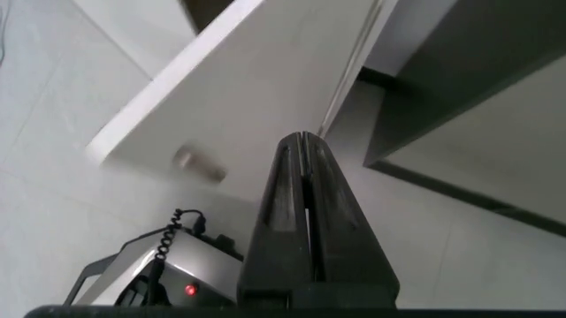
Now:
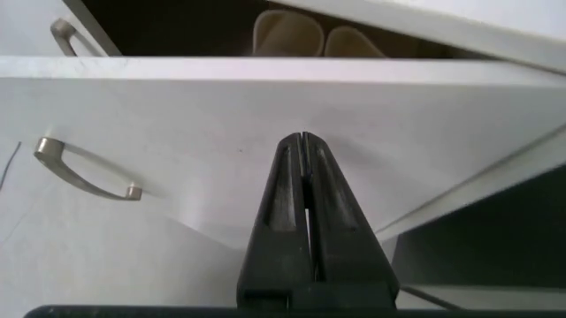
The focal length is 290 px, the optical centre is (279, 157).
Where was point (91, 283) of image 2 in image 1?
[100, 173]
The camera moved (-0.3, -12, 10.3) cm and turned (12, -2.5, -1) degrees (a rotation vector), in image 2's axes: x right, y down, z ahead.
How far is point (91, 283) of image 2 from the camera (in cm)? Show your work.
Same point in image 1: (100, 173)
Lens distortion: small
With the camera's turn undone = (100, 173) rotated by (-12, 2.5, 1) degrees = (111, 231)
Shift in y = 231 - 283 = -52 px
Pixels from centre = 231 - 157 = 74 px
Depth = (focal length × move down - pixels from centre × move ahead) / shift = (290 × (-12) - 74 × 10.3) / (-52) = (-3480 - 762.2) / (-52) = -4242.2 / (-52) = 81.6 cm
